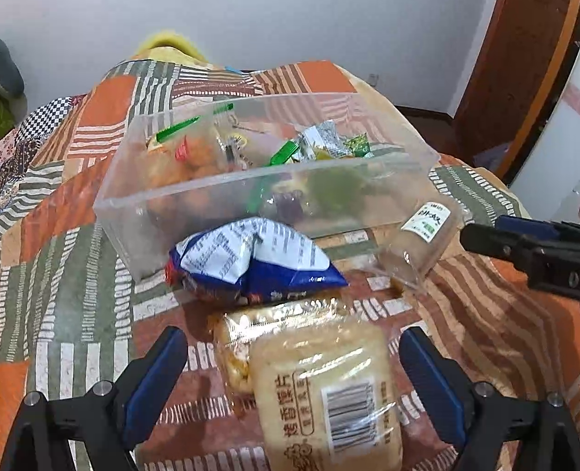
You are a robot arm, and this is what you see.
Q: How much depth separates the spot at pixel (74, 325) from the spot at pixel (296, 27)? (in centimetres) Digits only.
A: 110.1
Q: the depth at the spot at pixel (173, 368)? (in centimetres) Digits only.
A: 9.1
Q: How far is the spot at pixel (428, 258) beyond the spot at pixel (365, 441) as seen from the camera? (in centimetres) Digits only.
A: 10.7
